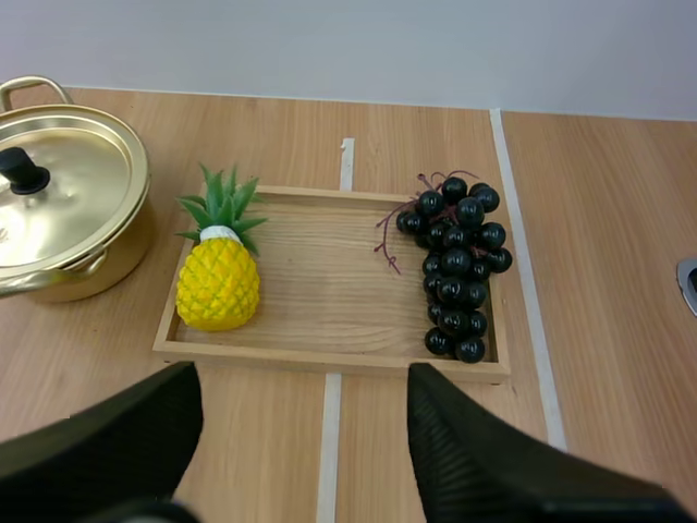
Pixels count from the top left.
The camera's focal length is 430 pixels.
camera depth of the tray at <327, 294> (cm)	35.0
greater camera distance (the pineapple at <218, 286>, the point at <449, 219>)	point at <449, 219>
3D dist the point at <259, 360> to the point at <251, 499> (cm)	9.2
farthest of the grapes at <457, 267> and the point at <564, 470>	grapes at <457, 267>
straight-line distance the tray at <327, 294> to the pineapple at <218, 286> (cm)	9.5
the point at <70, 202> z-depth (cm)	30.9
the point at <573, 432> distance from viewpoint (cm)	30.9
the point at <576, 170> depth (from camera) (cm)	43.6
